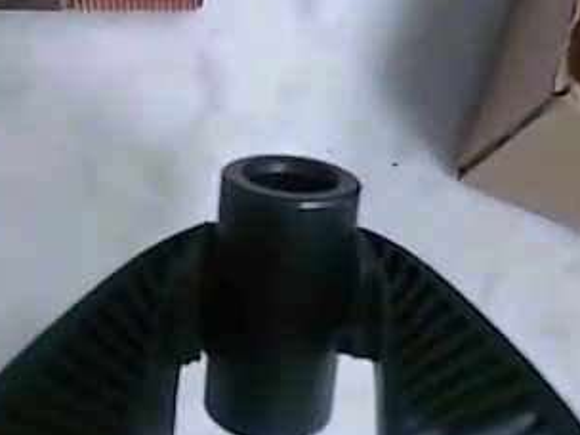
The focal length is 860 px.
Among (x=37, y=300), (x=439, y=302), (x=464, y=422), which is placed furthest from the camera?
(x=37, y=300)

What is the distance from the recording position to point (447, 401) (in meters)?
0.096

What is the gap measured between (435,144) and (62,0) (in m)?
0.086

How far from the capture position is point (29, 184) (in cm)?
18.0

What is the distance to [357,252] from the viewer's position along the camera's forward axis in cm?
12.7

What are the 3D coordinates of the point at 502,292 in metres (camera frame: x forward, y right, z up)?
(0.182, 0.045, -0.016)

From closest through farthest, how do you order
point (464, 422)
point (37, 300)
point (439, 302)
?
point (464, 422)
point (439, 302)
point (37, 300)

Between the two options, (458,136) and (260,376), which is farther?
(458,136)

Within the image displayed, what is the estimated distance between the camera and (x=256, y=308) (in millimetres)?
122

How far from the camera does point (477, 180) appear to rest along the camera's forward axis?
0.183m

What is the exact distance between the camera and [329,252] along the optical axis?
0.121 meters

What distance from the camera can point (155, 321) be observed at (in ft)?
0.363

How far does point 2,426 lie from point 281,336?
41 millimetres

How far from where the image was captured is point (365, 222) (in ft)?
0.604

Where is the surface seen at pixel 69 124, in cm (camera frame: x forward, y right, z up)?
(18.4, -4.7, 2.0)

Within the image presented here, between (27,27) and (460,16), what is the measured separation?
0.325 ft

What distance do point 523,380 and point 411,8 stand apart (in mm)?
122

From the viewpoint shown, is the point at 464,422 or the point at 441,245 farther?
the point at 441,245

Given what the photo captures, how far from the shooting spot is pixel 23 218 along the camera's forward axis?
0.582ft

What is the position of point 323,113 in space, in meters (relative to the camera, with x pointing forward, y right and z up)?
(0.190, 0.007, 0.023)

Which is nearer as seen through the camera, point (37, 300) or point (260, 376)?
point (260, 376)

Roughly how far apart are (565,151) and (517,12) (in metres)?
0.056

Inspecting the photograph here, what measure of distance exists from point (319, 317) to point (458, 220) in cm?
7.2
